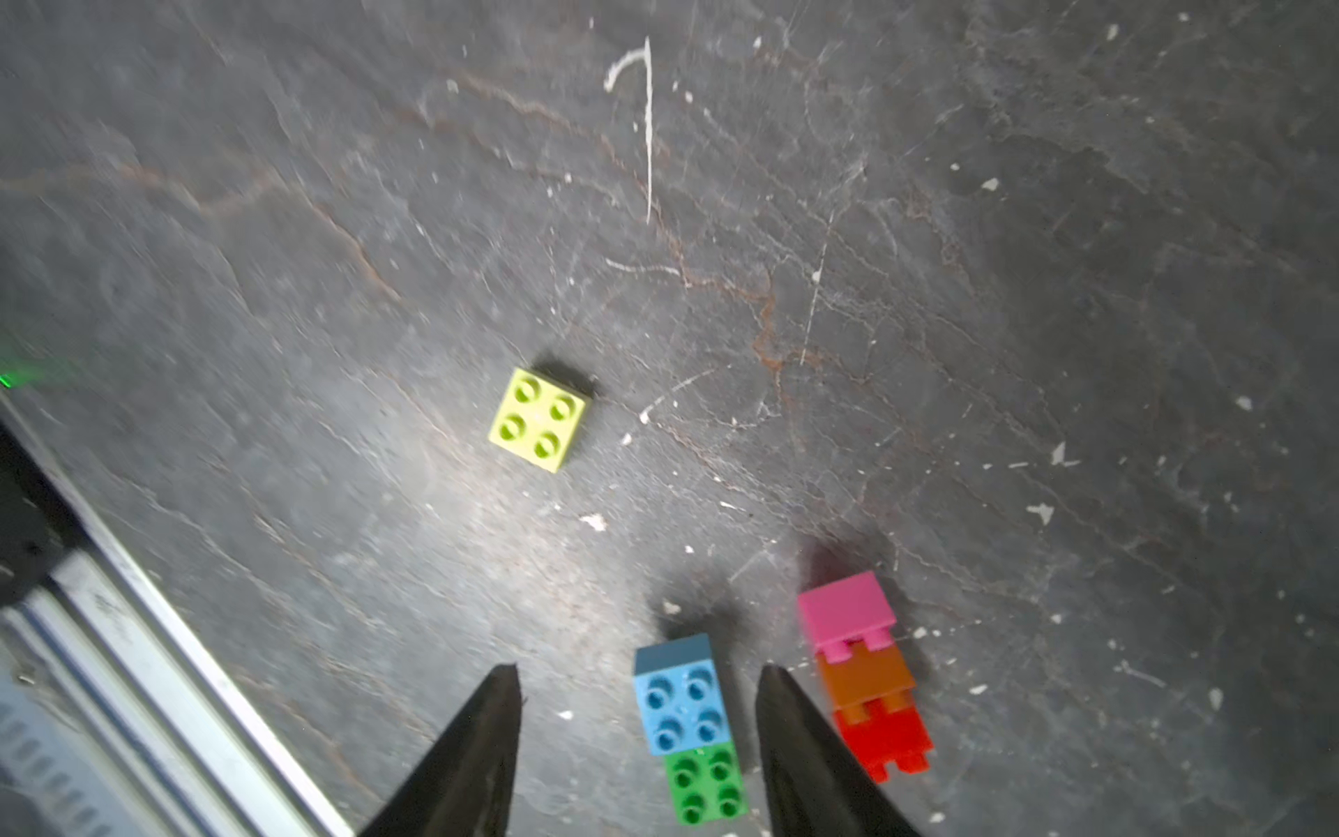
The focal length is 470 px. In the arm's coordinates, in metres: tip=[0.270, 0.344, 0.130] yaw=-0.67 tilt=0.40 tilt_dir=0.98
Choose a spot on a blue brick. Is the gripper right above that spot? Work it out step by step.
Blue brick: at (676, 681)
Spot straight below the gripper: (657, 521)
Gap right in the image ≈ 0.009 m
Gap up in the image ≈ -0.049 m
Image right, in the arm's axes = (cos(yaw), sin(yaw)) = (cos(-0.67), sin(-0.67)) = (0.784, -0.621)
Image up, in the arm's axes = (-sin(yaw), cos(yaw)) = (0.621, 0.784)
Move = gap right × image right + gap up × image up = 0.009 × (0.784, -0.621) + (-0.049) × (0.621, 0.784) = (-0.023, -0.044) m
Goal = tip + move = (0.270, 0.344) + (-0.023, -0.044) = (0.247, 0.300) m
Distance to move = √((-0.023)² + (-0.044)²) = 0.050 m
Lined up (within 0.02 m)? 0.050 ≥ 0.02, so no
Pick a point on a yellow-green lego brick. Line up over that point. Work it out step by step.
Yellow-green lego brick: at (541, 411)
Spot straight below the gripper: (657, 521)
Gap right in the image ≈ -0.048 m
Gap up in the image ≈ 0.048 m
Image right, in the arm's axes = (cos(yaw), sin(yaw)) = (cos(-0.67), sin(-0.67)) = (0.784, -0.621)
Image up, in the arm's axes = (-sin(yaw), cos(yaw)) = (0.621, 0.784)
Move = gap right × image right + gap up × image up = -0.048 × (0.784, -0.621) + 0.048 × (0.621, 0.784) = (-0.008, 0.067) m
Goal = tip + move = (0.270, 0.344) + (-0.008, 0.067) = (0.262, 0.411) m
Distance to move = √((-0.008)² + 0.067²) = 0.067 m
Lined up before moving (within 0.02 m)? 0.067 ≥ 0.02, so no
